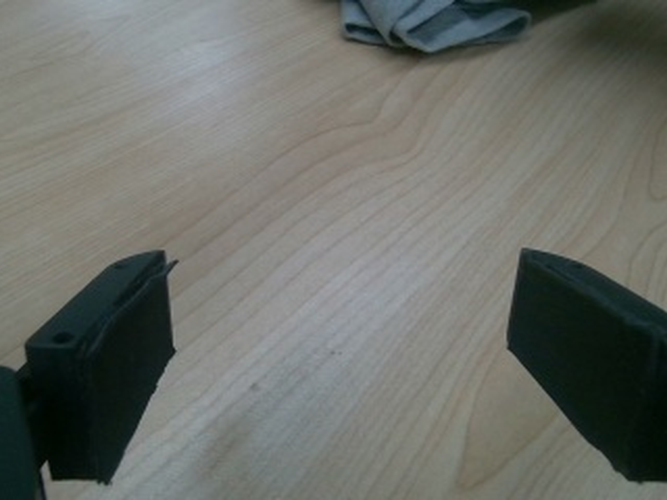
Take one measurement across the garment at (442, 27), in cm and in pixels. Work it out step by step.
True size ≈ 10.1 cm
Endpoints: (342, 27), (526, 27)
Size in pixels = 526 − 342 = 184 px
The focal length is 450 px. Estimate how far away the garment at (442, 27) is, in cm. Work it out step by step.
Depth = focal length × true size ÷ size in pixels = 450 × 10.1 ÷ 184 = 24.7 cm
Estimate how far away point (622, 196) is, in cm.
19.6
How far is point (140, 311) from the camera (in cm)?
8.0
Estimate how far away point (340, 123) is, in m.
0.22
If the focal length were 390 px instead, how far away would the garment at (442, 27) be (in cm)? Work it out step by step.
Depth = focal length × true size ÷ size in pixels = 390 × 10.1 ÷ 184 = 21.4 cm
